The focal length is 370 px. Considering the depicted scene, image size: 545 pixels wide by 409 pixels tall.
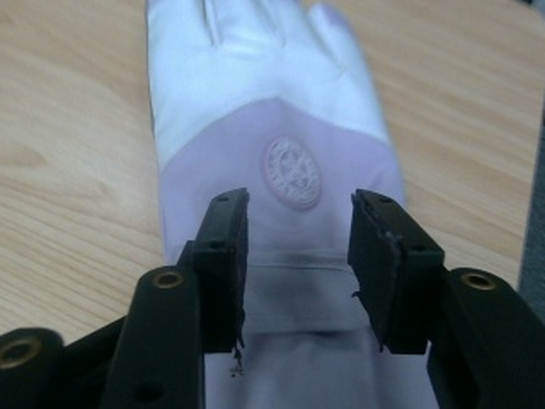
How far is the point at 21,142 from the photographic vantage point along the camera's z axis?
0.562ft

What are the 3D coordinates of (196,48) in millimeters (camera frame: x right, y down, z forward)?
(-33, -68, 161)

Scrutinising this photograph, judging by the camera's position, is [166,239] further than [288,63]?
No

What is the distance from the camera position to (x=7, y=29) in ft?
0.645

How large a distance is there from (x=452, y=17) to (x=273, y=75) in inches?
6.48

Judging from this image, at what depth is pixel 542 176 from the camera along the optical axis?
96.9cm

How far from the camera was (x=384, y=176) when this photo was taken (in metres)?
0.157

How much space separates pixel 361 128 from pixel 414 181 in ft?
0.165

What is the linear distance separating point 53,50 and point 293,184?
0.157 meters

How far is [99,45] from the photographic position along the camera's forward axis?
20.0 cm

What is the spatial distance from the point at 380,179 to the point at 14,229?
15.8 cm

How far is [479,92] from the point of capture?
224 millimetres

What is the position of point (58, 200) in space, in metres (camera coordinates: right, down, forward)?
(-0.096, -0.002, 0.163)

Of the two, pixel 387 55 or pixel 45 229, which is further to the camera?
pixel 387 55

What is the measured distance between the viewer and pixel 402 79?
0.220m

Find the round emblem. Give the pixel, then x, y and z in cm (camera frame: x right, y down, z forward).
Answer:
(293, 172), at (0.8, -1.2, 14.3)

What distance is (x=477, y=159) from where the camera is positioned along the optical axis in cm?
20.4
